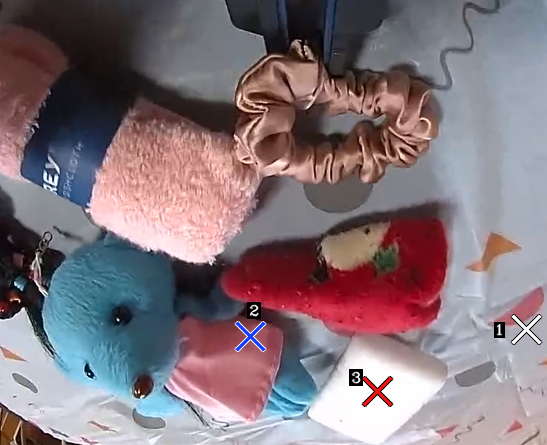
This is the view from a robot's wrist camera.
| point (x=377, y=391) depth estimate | 20.7 cm |
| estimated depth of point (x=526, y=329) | 21.3 cm |
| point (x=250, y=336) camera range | 18.7 cm |
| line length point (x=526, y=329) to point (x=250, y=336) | 17.6 cm |
